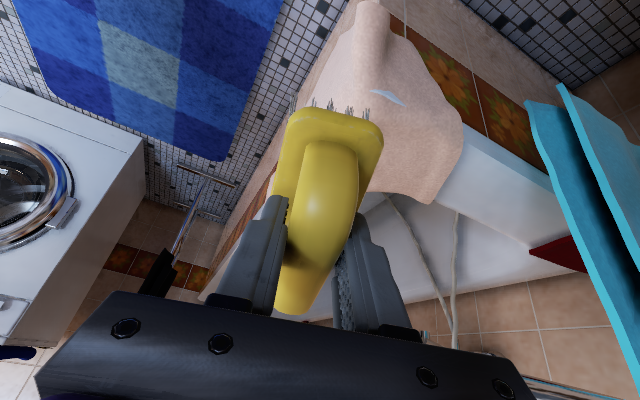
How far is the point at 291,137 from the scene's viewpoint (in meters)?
0.134

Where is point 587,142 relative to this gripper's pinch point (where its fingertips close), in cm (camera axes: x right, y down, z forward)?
(28.8, -7.5, 14.6)

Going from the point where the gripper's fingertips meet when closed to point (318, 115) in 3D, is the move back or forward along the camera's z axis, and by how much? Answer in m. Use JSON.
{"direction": "back", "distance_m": 0.026}

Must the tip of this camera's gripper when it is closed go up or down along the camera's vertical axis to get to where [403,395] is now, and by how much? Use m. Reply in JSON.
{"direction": "down", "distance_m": 0.024}

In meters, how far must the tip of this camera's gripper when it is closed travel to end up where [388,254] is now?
1.046

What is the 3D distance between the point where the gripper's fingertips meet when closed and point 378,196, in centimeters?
106.8

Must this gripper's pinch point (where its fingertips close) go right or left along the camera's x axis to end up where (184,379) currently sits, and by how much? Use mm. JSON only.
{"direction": "left", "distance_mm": 19}

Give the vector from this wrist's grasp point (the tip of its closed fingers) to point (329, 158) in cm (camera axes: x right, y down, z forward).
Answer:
(0.8, -3.2, -3.2)

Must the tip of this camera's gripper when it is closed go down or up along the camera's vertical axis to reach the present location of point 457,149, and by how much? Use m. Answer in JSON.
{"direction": "up", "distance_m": 0.081}

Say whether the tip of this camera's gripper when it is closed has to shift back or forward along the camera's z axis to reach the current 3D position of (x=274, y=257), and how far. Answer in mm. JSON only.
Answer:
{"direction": "back", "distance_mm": 54}

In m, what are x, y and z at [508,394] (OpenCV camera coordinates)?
(0.040, 0.041, 0.060)

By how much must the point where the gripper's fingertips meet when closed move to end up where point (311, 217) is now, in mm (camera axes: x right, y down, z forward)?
(1, -7, -42)

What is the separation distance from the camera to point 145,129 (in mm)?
1214

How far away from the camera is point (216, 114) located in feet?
3.539

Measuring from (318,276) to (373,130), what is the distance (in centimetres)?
7.4

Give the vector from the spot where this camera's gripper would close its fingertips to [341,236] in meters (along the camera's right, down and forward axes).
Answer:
(0.013, 0.001, -0.038)

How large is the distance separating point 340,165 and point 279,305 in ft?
0.334

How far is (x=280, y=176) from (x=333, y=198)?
0.173 feet

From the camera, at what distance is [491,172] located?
1.344 feet

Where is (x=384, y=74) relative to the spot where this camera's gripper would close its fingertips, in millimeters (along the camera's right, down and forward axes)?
(82, -166, 188)
